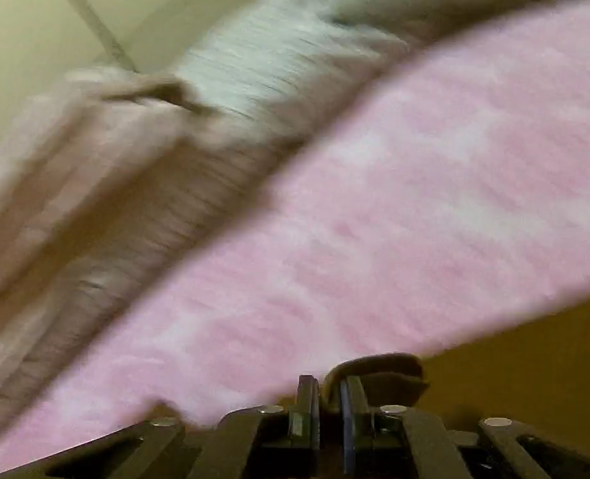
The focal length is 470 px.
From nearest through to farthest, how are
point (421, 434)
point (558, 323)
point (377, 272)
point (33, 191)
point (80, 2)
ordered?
point (421, 434) < point (558, 323) < point (377, 272) < point (33, 191) < point (80, 2)

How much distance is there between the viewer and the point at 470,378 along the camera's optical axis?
0.747ft

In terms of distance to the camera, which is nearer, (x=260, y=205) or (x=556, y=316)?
(x=556, y=316)

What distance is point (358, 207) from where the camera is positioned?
1.300 feet

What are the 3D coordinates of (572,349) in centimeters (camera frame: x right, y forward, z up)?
(13.5, 20.2, -5.2)

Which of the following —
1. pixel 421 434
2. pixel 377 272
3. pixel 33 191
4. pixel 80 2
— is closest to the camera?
pixel 421 434

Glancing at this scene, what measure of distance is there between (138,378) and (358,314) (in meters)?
0.223

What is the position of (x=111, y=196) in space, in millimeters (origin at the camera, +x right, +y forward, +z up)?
(-189, 471, 46)

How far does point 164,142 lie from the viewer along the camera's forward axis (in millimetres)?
461

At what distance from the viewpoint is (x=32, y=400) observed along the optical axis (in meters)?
0.512

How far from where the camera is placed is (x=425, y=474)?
66mm

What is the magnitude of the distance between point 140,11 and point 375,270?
1.769 meters

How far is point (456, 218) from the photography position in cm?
31.6

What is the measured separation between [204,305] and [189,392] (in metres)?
0.094

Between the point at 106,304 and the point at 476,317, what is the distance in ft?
1.340

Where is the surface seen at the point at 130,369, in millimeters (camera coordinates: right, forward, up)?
(-158, 428, -121)

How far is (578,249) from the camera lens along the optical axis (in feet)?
0.770

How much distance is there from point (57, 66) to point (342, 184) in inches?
65.88

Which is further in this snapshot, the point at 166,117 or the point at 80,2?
the point at 80,2

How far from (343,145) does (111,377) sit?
0.333m

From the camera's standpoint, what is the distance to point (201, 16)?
1.763 metres

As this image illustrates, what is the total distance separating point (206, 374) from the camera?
0.357 metres

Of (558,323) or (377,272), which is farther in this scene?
(377,272)
